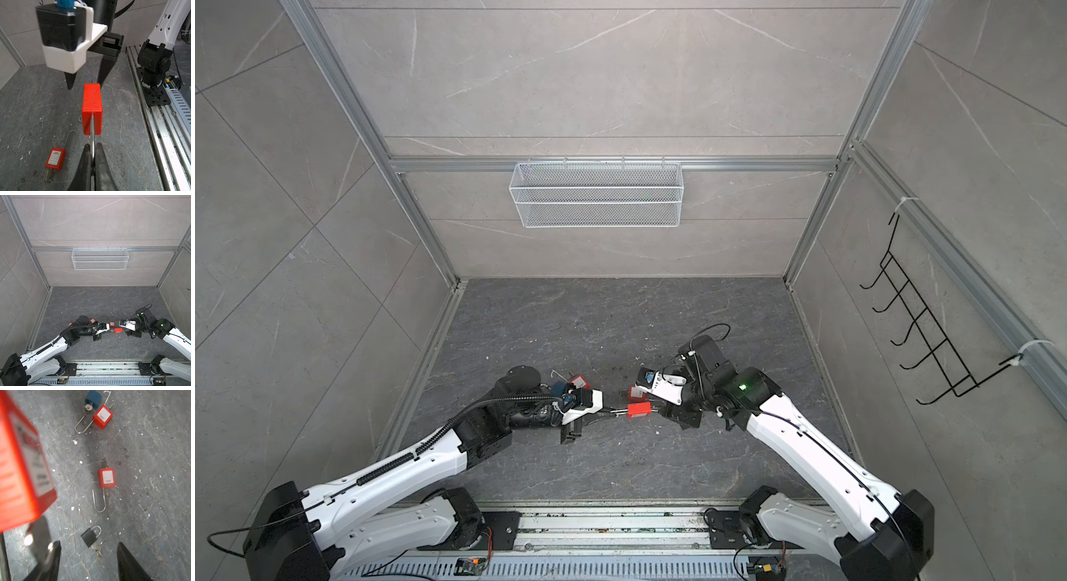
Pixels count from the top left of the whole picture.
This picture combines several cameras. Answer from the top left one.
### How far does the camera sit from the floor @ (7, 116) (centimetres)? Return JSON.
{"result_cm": 44.6}

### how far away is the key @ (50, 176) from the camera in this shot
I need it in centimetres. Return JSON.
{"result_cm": 28.3}

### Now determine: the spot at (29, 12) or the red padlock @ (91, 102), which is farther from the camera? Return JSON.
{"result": "spot at (29, 12)"}

